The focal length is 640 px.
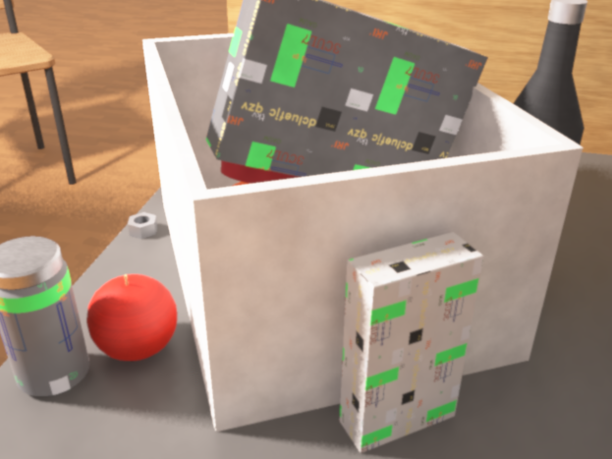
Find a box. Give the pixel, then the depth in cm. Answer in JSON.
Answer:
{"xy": [336, 90], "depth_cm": 56.6}

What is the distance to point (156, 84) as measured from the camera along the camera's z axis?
60.8cm

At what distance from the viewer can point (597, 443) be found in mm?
520

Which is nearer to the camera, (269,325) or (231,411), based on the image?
(269,325)

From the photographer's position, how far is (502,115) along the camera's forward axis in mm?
567

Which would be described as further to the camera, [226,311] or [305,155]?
[305,155]

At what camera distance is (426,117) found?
607 mm

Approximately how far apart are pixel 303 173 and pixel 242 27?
140mm

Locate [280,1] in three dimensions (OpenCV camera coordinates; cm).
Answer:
(-2.1, -18.5, 51.7)

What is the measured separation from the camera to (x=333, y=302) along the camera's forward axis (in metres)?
0.49

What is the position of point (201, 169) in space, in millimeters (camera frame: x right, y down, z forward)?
(-136, -78, 833)

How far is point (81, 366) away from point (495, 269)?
1.215ft

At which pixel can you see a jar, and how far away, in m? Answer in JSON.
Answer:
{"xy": [36, 315], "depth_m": 0.511}

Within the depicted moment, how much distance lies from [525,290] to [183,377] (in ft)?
1.03

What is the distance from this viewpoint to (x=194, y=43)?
29.48 inches

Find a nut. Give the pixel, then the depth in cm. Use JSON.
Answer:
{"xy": [142, 225], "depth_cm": 77.8}

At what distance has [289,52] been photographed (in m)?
0.54

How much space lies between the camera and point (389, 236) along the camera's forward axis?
0.48 metres

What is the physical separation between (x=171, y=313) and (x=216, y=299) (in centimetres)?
14.0

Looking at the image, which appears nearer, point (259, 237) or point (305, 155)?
point (259, 237)
